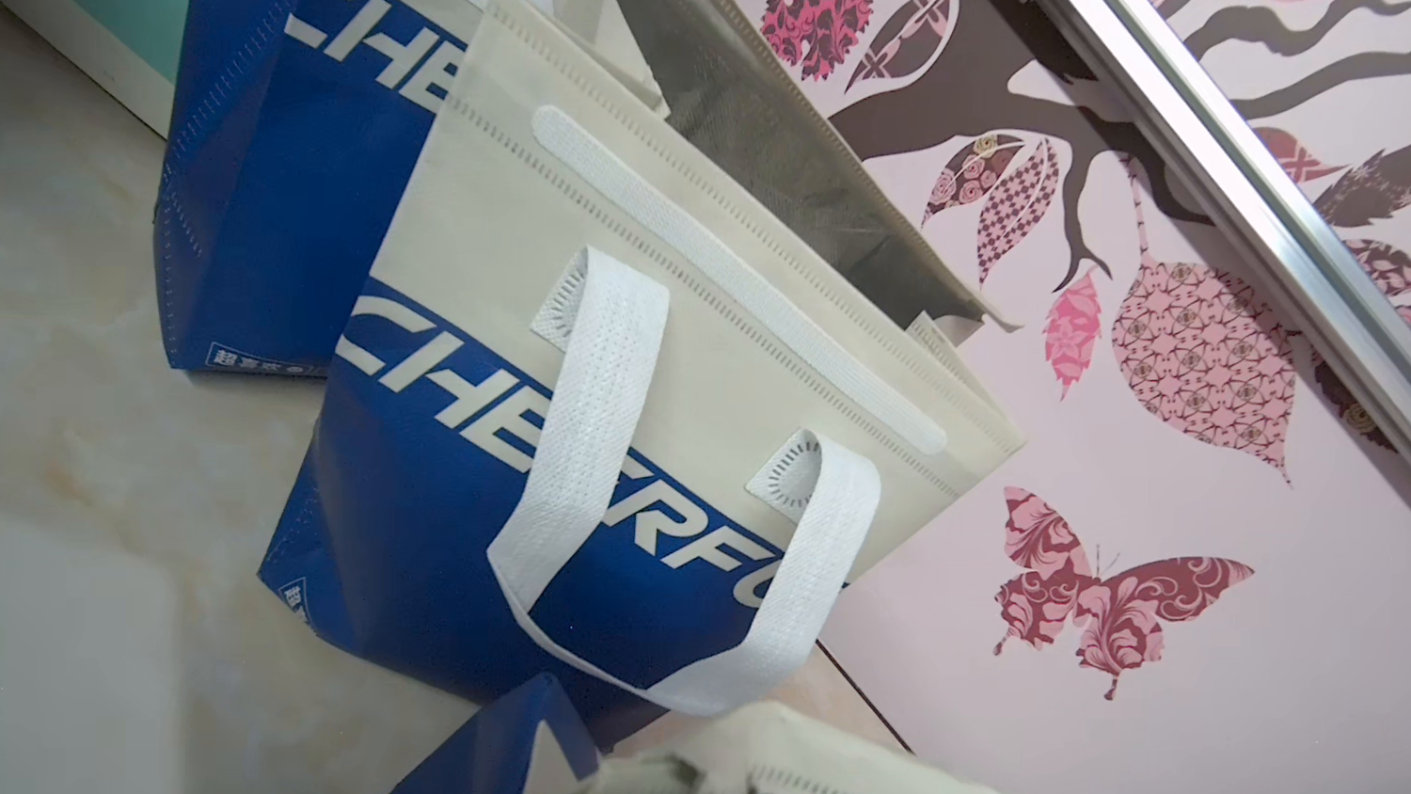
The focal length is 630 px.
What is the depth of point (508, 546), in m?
0.182
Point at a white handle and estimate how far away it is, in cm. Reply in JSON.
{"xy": [623, 301], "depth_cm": 17.9}
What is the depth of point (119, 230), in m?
0.327
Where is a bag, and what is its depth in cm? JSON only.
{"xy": [566, 219], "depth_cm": 18.2}
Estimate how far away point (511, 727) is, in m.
0.176
